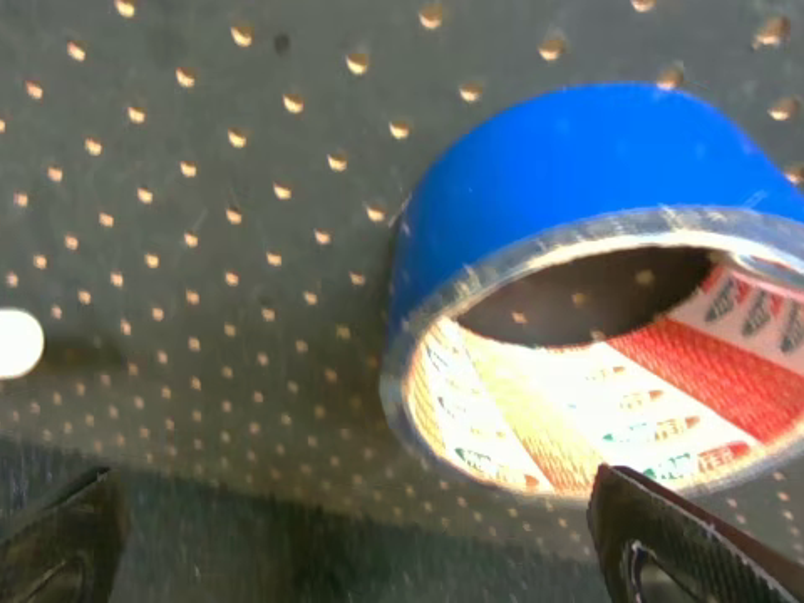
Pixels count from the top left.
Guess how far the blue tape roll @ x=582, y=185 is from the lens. 98 mm
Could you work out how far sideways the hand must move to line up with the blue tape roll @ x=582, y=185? 39 mm to the right
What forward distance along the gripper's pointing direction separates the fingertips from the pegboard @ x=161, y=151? 70 mm
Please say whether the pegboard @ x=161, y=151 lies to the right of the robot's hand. No
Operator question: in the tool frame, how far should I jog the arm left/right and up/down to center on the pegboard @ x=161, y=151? 53 mm to the left / 42 mm up
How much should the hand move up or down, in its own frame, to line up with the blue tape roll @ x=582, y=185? 47 mm up
